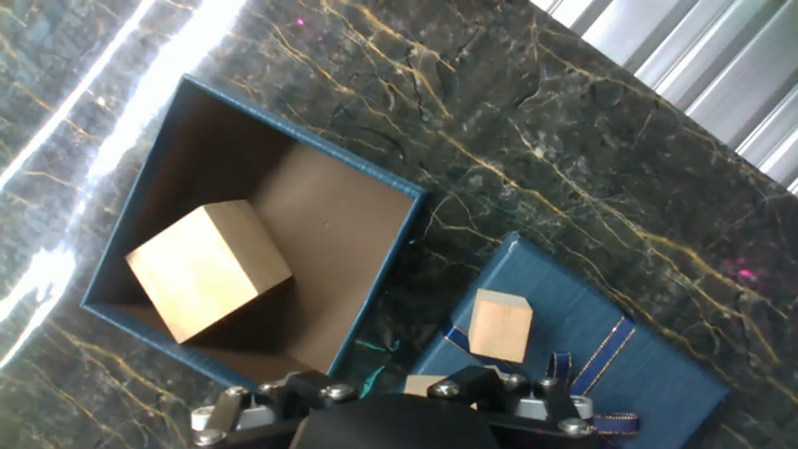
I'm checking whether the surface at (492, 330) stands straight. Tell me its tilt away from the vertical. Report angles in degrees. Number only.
87
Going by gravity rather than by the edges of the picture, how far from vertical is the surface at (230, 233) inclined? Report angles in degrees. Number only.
5
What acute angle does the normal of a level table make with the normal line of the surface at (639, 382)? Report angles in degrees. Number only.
1
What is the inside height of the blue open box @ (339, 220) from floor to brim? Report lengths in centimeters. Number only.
7
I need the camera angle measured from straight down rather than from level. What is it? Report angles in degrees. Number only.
8
